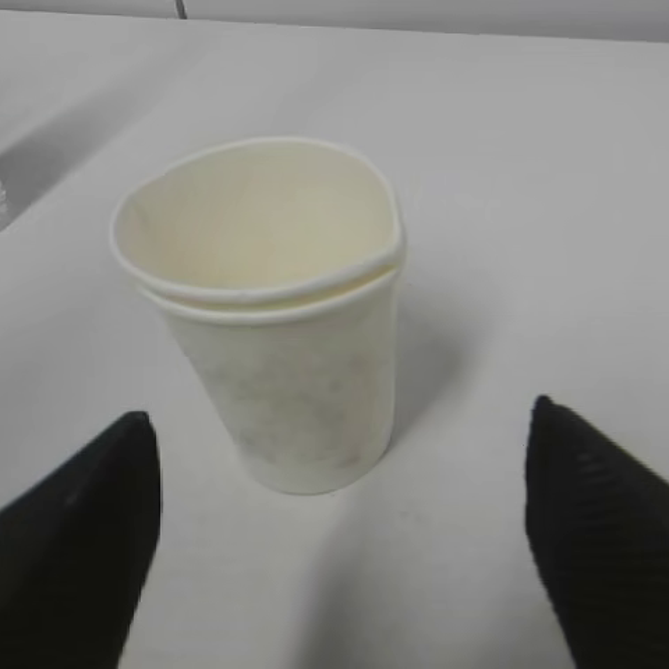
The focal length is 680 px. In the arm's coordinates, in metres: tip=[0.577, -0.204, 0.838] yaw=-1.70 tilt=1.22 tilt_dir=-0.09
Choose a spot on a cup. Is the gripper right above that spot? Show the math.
Cup: at (264, 244)
Where the gripper would land: (379, 632)
Offset right in the picture ≈ -0.026 m
Offset up in the picture ≈ 0.099 m
Picture right, in the arm's axes = (cos(yaw), sin(yaw)) = (cos(-1.70), sin(-1.70)) = (-0.129, -0.992)
Picture up, in the arm's axes = (-sin(yaw), cos(yaw)) = (0.992, -0.129)
Move = offset right × picture right + offset up × picture up = -0.026 × (-0.129, -0.992) + 0.099 × (0.992, -0.129) = (0.102, 0.013) m
Target = tip + move = (0.577, -0.204) + (0.102, 0.013) = (0.679, -0.191) m
Length of the move = √(0.102² + 0.013²) = 0.103 m
Lined up (within 0.02 m)? 0.103 ≥ 0.02, so no
